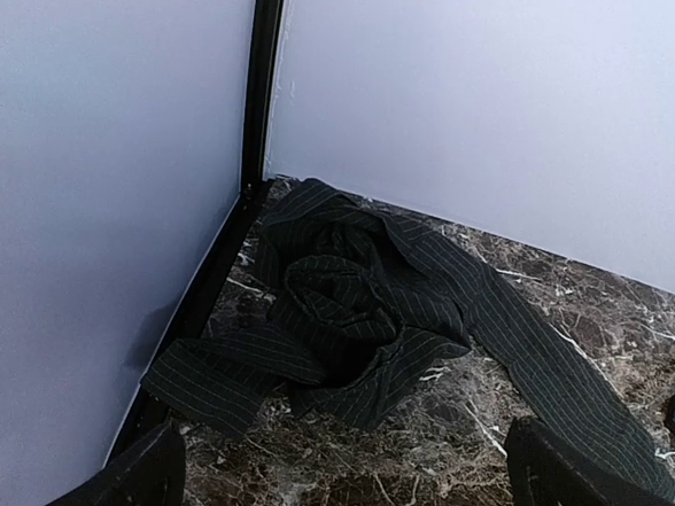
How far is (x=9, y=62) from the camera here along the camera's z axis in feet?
0.417

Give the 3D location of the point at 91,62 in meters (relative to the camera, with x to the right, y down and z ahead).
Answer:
(-0.152, -0.117, 0.191)

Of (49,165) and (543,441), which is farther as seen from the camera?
(49,165)

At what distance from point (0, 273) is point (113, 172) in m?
0.122

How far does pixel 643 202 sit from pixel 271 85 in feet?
2.109

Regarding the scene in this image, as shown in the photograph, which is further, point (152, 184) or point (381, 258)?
point (381, 258)

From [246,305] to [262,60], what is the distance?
0.324 metres

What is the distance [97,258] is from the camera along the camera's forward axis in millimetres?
261

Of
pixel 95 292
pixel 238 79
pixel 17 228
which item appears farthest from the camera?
pixel 238 79

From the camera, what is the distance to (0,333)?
0.538ft

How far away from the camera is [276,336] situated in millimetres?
371

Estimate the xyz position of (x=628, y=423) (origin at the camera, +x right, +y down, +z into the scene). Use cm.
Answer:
(41.5, 24.6, 42.0)

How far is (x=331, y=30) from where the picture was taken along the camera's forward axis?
463mm

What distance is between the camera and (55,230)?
0.204m

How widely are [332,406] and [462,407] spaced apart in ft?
0.506

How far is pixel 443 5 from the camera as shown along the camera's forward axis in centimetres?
41.3

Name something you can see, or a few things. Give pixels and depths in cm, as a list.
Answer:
- garment (358,302): 41.1 cm

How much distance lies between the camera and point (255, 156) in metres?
0.592
